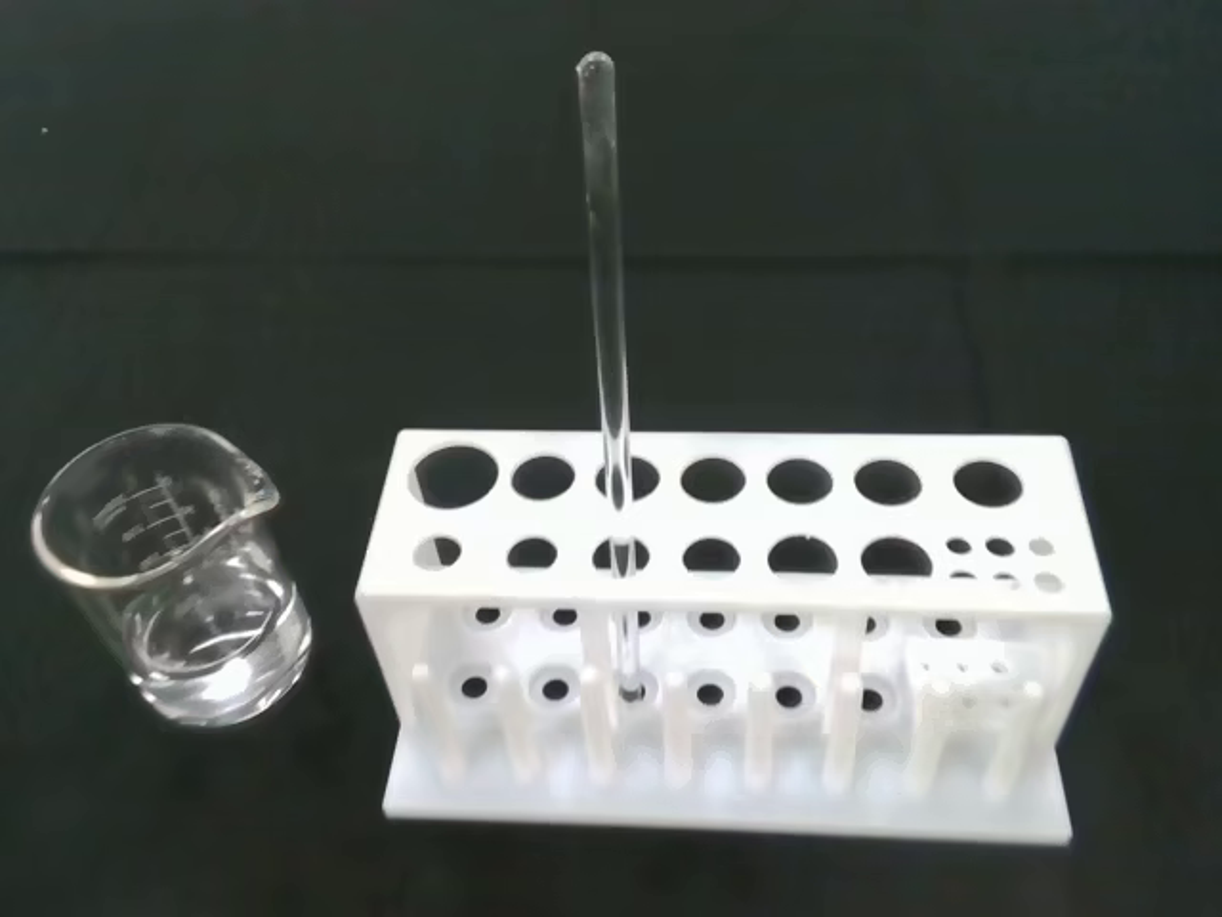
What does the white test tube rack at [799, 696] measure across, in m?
Around 0.132 m, I'd say.

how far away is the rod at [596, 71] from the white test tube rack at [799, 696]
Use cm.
roughly 25.1 cm

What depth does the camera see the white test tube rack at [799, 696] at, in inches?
Its depth is about 16.8 in.

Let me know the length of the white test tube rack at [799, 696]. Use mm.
225 mm end to end.

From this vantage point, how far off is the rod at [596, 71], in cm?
The camera is 25.8 cm from the rod at [596, 71].

